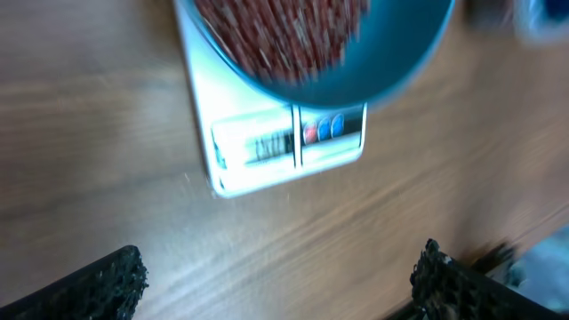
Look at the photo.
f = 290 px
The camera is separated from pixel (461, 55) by 0.337m.
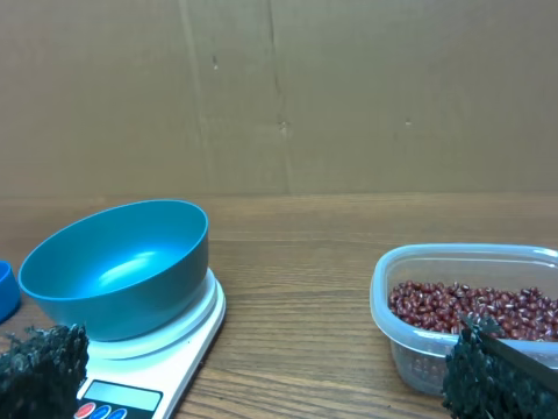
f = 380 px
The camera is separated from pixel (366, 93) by 0.557m.
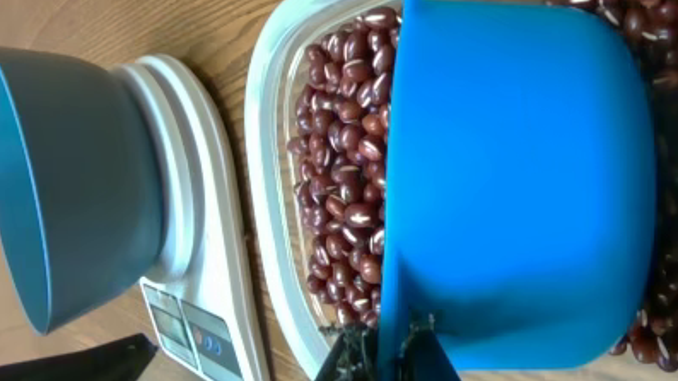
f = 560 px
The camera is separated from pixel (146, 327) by 0.531m.
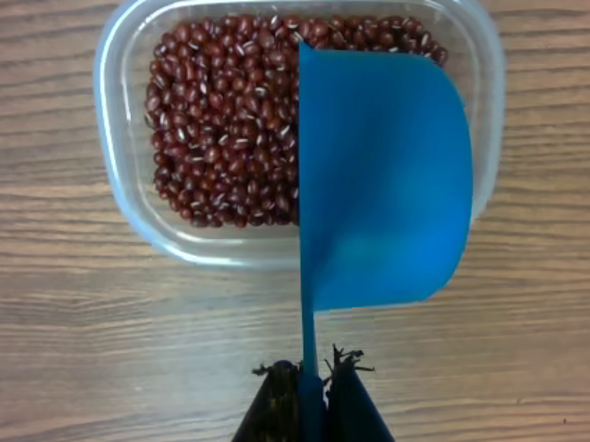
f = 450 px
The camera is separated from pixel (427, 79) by 0.118m.
